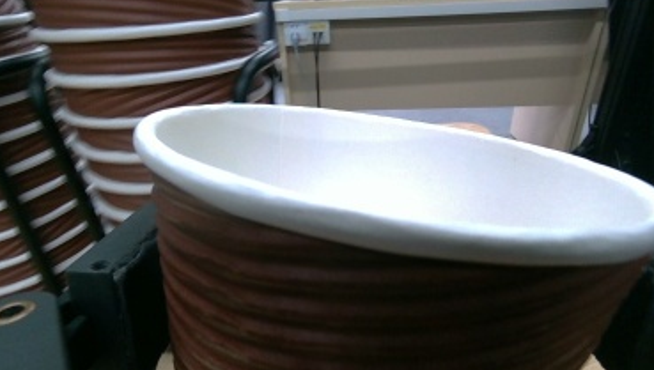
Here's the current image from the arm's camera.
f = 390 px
<question>camera to the surface at [454, 48] distance pls</question>
<answer>4.8 feet</answer>
<question>How far away does the surface at [518, 6] sit from the point where this was shot?</question>
<answer>4.4 feet</answer>
<question>Looking at this photo, what's the depth of the surface at [87, 123]?</question>
<answer>0.5 feet</answer>
<question>Determine whether the surface at [592, 50] or the surface at [436, 138] is closer to the camera.</question>
<answer>the surface at [436, 138]</answer>
<question>How far does the surface at [536, 2] lie from the point of view of this shot?</question>
<answer>4.3 feet</answer>
<question>What depth would a depth sensor at the camera report for the surface at [458, 15]?</question>
<answer>4.6 feet</answer>
<question>dist the surface at [458, 15] to the surface at [536, 2]?</question>
<answer>0.9 feet</answer>
